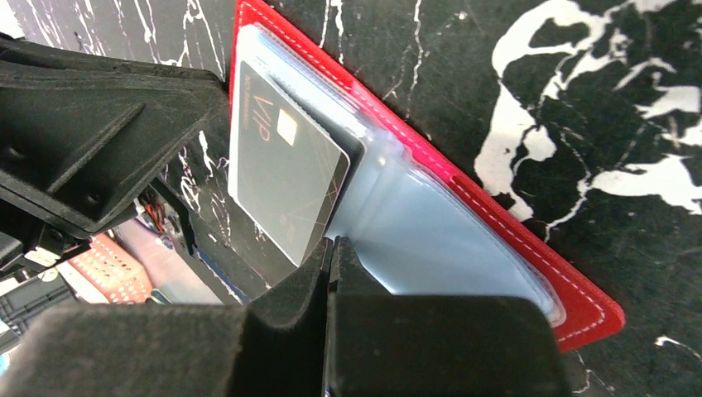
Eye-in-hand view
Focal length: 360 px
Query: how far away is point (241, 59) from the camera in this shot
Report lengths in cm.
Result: around 13.5 centimeters
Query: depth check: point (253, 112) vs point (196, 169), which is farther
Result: point (196, 169)
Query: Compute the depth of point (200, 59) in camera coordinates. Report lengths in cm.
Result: around 17.6 centimeters
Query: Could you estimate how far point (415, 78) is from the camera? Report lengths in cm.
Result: around 10.1 centimeters
